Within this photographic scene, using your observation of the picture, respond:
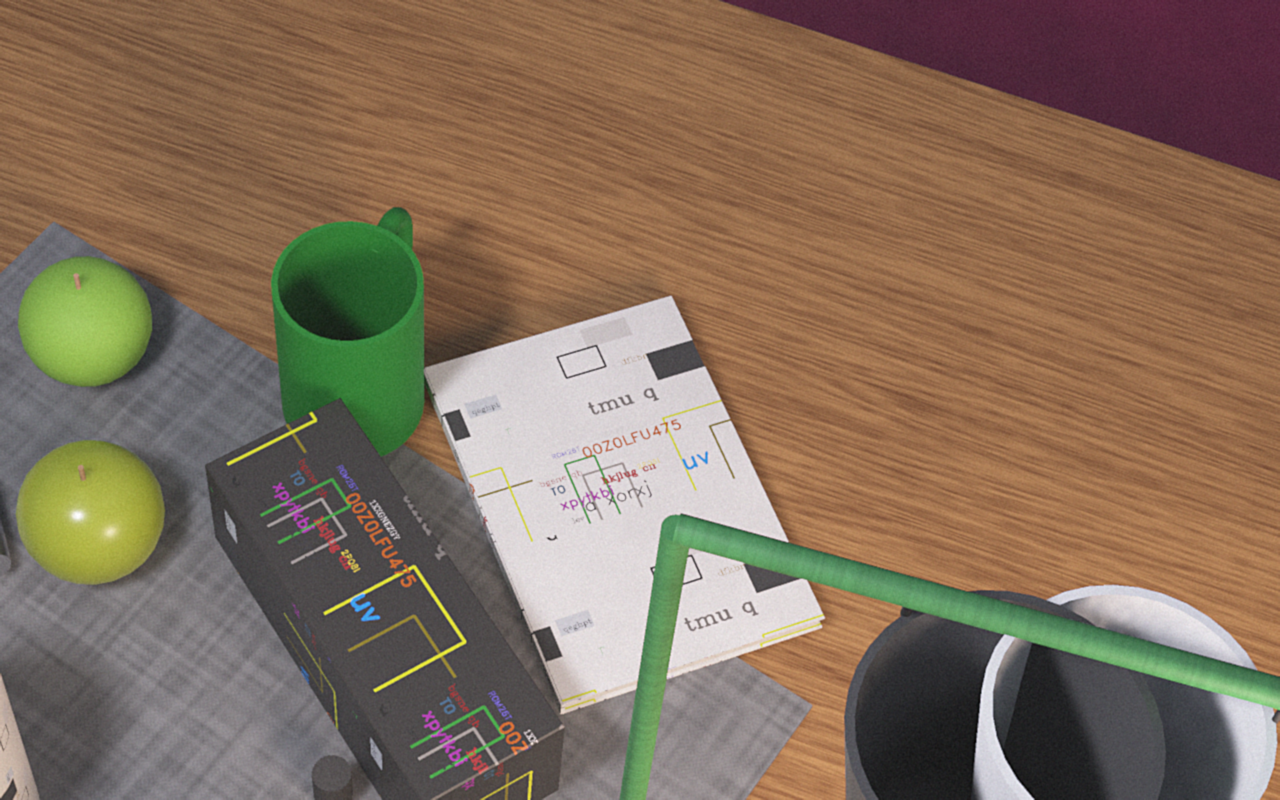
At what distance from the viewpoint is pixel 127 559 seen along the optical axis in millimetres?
1207

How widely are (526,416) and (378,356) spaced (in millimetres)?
108

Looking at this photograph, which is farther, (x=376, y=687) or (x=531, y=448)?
(x=531, y=448)

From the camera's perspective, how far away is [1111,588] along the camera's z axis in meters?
0.774

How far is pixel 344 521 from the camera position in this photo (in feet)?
3.893

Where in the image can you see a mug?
(353, 304)

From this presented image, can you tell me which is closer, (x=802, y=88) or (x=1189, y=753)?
(x=1189, y=753)

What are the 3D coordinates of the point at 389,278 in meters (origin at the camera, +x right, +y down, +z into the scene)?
(-0.120, -0.058, 1.259)

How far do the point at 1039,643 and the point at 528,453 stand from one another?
56.3cm

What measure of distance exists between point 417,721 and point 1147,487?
402mm

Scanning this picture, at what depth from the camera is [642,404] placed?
1301 mm

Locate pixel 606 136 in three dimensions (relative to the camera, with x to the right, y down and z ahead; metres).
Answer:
(-0.018, -0.141, 1.404)

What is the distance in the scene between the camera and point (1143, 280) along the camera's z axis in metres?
1.377

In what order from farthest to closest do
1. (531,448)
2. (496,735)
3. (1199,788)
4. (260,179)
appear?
1. (260,179)
2. (531,448)
3. (496,735)
4. (1199,788)

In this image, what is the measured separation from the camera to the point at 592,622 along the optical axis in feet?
4.052

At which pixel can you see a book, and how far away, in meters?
[601, 490], 1.273 meters

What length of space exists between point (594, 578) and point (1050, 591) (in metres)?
0.223

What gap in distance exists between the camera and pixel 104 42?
1414mm

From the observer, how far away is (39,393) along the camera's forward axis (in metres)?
1.293
